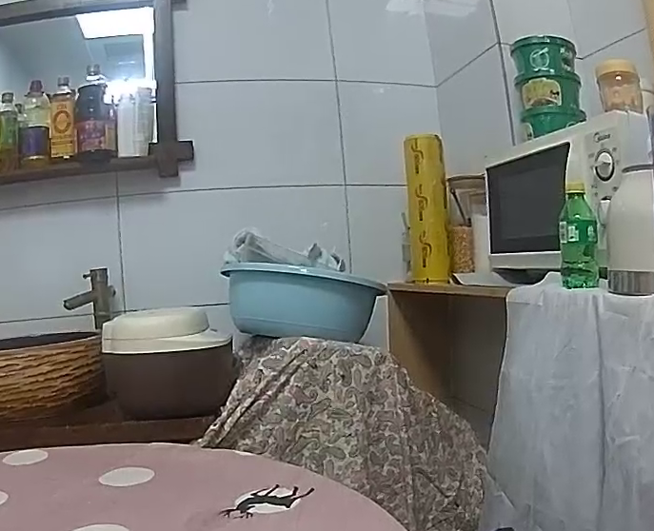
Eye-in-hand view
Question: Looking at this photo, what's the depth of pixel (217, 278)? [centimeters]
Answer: The camera is 146.6 cm from pixel (217, 278).

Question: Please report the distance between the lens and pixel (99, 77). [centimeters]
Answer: It's 133.2 cm away.

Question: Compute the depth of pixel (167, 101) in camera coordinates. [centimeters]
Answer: The depth is 142.3 cm.

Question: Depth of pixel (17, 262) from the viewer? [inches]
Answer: Close to 52.8 in.

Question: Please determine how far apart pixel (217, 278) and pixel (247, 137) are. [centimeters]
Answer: It comes to 37.7 cm.

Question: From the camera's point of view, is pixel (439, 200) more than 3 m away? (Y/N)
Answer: N.

